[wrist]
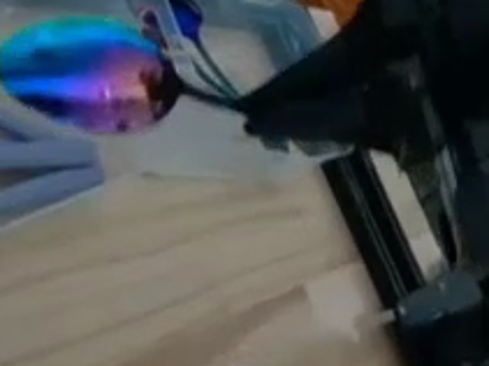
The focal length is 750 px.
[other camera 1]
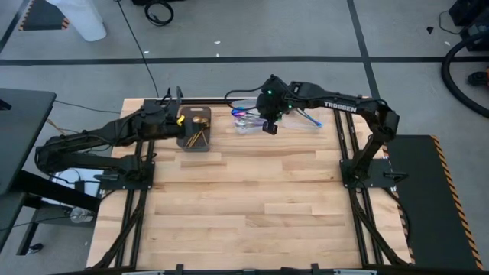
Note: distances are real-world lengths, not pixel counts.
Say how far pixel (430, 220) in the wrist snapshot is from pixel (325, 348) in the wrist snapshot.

around 12.9 in

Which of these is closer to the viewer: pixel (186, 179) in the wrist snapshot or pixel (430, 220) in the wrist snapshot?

pixel (186, 179) in the wrist snapshot

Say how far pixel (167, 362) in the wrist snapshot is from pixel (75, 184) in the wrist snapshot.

around 5.0 in

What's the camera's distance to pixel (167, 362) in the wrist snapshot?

around 19.0 in

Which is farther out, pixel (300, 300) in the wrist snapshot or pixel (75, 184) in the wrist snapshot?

pixel (300, 300) in the wrist snapshot

